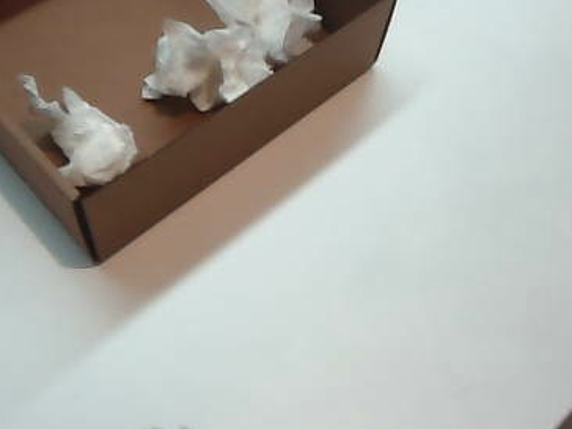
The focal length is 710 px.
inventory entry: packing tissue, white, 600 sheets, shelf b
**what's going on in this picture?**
a shallow brown box with some crumpled white wads in it sits on a pale surface, casting a soft shadow.

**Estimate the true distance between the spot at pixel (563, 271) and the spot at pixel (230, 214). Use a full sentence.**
Measured point to point, the spot at pixel (563, 271) and the spot at pixel (230, 214) are 16.9 centimeters apart.

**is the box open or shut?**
open at the top

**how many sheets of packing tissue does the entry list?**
it lists 600 sheets.

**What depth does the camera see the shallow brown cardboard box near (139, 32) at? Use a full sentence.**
The shallow brown cardboard box near (139, 32) is at a depth of 41.4 centimeters.

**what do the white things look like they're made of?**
they look like crumpled paper or tissue.

